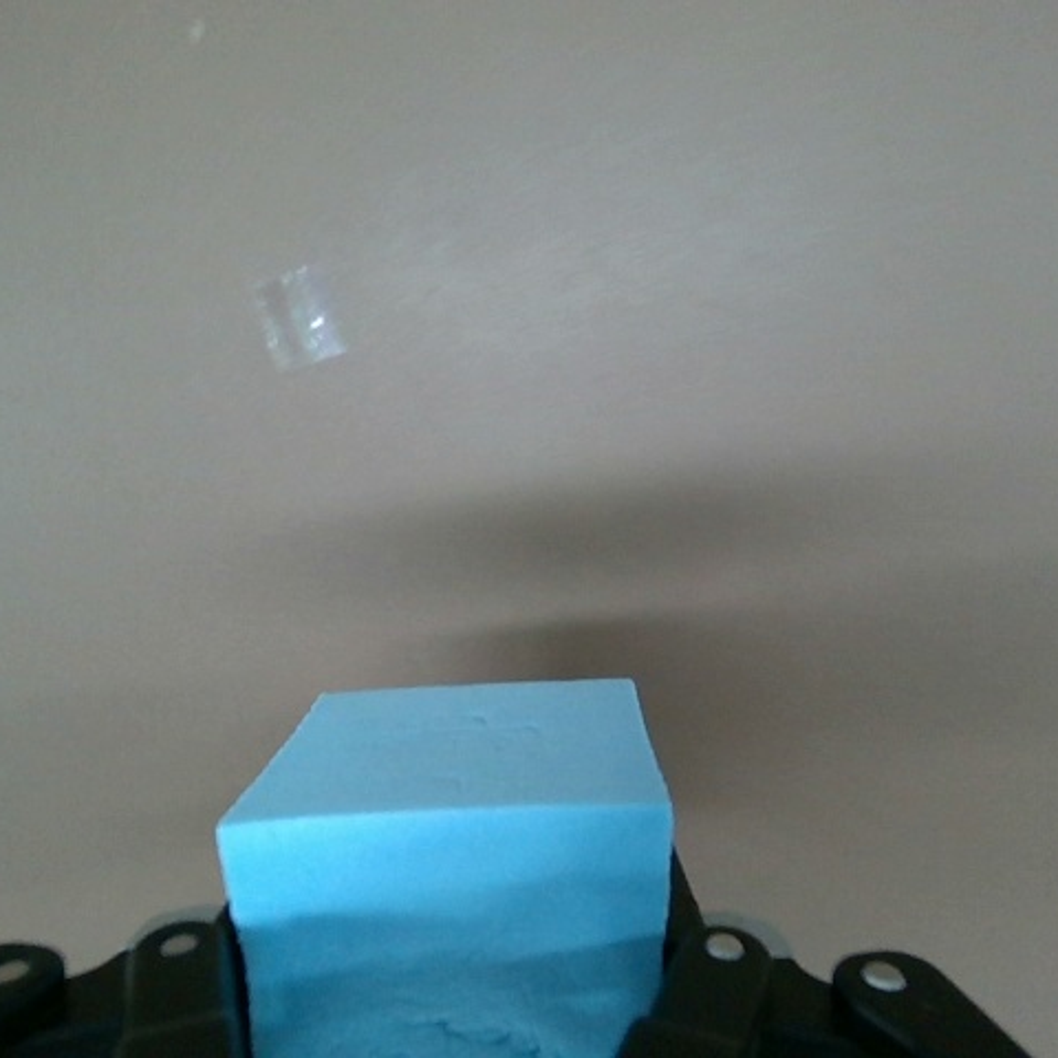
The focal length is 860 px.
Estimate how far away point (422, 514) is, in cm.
26.8
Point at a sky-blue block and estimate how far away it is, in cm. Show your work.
Location: (446, 858)
Opposite edges: (223, 868), (666, 868)
Span in pixels = 666 − 223 = 443 px
Actual span ≈ 6.1 cm
Distance from the camera = focal length × actual span ÷ span in pixels = 860 × 6.1 ÷ 443 = 11.8 cm
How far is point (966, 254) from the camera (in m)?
0.243
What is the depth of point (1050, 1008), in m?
0.284
